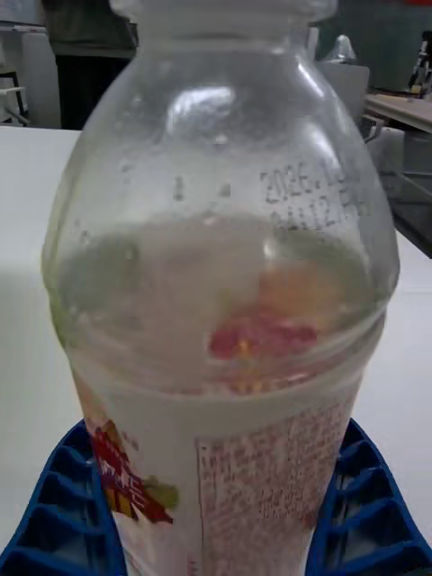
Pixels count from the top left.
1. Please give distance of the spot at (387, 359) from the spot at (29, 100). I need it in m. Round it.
About 2.7 m.
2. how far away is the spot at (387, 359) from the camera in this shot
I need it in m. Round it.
About 0.3 m.
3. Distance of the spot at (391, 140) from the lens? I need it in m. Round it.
About 2.8 m.
